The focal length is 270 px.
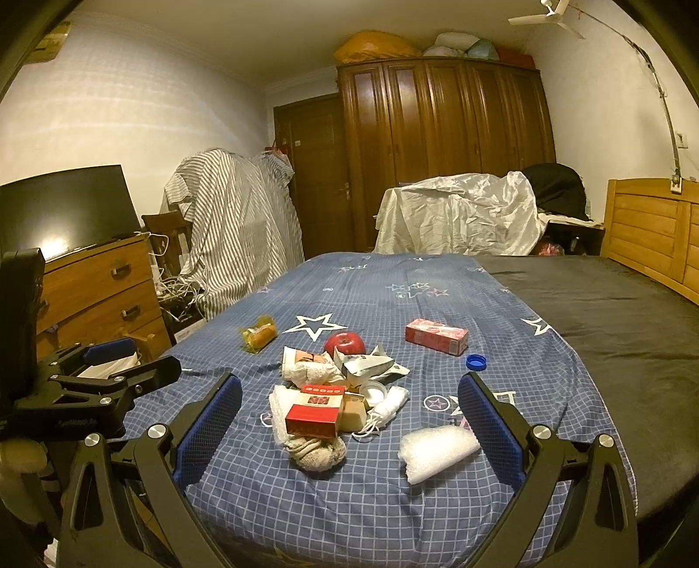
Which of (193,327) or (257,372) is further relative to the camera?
(193,327)

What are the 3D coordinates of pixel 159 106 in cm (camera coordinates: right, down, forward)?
(-127.8, -130.8, 111.0)

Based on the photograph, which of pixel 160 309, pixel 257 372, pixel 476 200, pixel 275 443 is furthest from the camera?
pixel 476 200

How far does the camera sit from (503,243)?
4.635 ft

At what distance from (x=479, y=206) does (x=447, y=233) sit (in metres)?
0.29

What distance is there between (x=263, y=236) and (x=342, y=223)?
111.4cm

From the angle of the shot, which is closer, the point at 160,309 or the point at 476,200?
the point at 160,309

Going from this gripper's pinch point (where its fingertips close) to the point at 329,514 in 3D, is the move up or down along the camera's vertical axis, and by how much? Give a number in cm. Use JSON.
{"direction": "down", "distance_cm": 16.8}

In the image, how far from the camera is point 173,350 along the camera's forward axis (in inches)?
20.44

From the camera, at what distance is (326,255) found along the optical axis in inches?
56.50

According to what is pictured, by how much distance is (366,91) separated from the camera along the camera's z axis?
178.0 cm

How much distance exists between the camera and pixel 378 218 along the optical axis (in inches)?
67.05

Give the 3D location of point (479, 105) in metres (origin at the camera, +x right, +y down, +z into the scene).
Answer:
(1.085, -1.598, 1.591)

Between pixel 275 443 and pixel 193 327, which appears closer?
pixel 275 443

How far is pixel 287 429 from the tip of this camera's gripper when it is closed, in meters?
0.19

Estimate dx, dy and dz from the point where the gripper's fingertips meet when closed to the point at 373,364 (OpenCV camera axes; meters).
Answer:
(0.038, 0.063, 0.278)

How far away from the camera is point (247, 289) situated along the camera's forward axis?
1.55m

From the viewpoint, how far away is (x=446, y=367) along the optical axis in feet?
1.41

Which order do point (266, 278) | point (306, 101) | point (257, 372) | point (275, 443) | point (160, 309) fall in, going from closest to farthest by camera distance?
point (275, 443) → point (257, 372) → point (160, 309) → point (266, 278) → point (306, 101)

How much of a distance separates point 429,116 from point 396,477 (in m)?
2.33

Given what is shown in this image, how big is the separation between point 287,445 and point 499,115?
2516 mm

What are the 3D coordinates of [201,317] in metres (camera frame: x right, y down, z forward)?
(-0.760, 0.092, 1.247)

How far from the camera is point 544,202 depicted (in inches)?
51.26

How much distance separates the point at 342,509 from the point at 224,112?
2676 mm

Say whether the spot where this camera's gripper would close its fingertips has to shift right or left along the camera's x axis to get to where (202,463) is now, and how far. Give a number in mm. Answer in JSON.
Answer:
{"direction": "left", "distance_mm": 53}

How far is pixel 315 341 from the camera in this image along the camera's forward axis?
0.55 meters

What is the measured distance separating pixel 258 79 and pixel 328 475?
3282 mm
